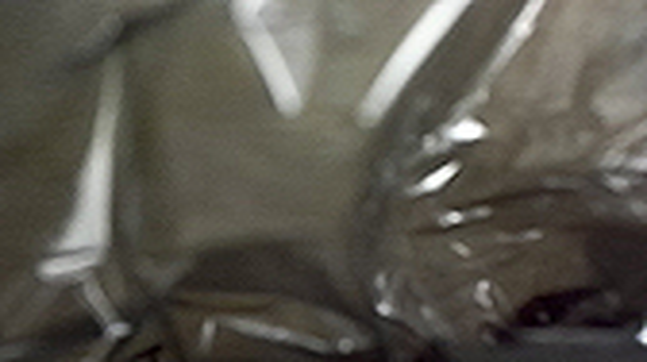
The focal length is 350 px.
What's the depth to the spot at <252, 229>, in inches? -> 4.8 in
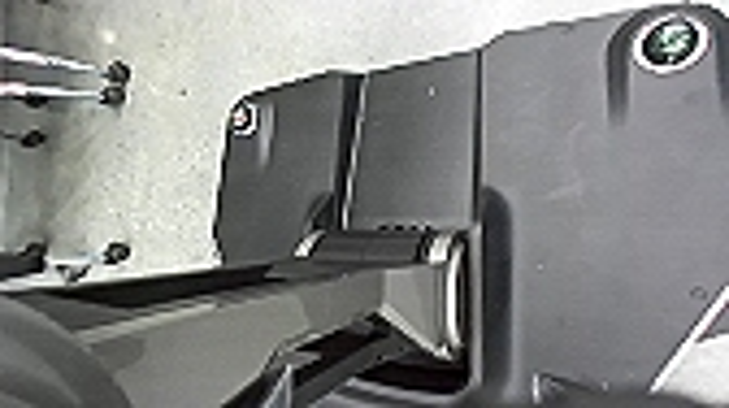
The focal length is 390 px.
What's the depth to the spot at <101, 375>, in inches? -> 4.4 in
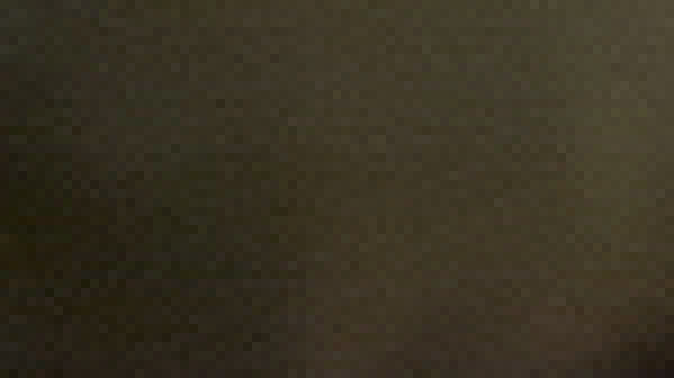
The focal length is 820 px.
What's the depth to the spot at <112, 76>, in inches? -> 3.2 in
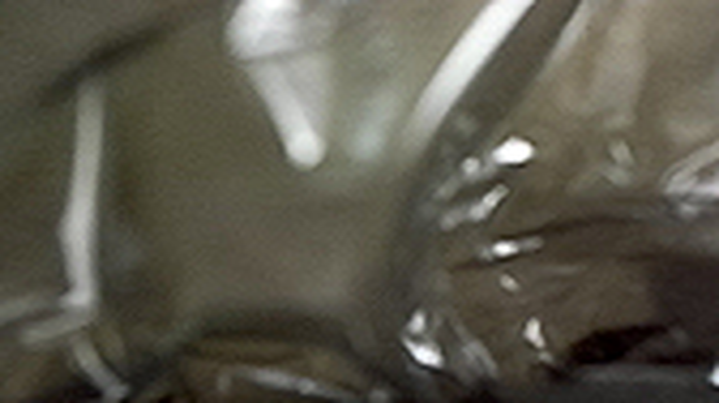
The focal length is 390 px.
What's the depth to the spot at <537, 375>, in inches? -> 4.0 in
